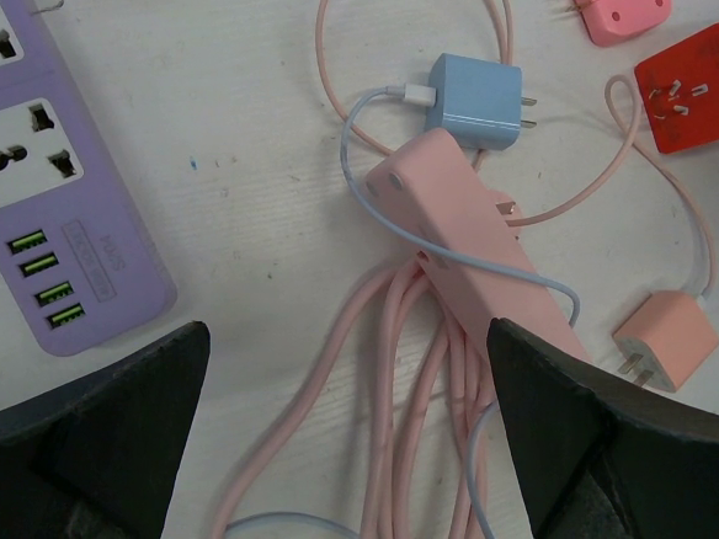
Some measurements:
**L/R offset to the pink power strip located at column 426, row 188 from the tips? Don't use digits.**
Right: three centimetres.

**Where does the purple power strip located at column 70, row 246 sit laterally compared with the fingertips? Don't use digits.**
Left: eleven centimetres.

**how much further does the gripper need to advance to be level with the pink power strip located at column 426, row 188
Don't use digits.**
Six centimetres.

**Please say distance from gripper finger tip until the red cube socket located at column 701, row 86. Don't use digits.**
Twenty-five centimetres.

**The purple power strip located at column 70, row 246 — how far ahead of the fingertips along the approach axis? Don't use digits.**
Four centimetres.

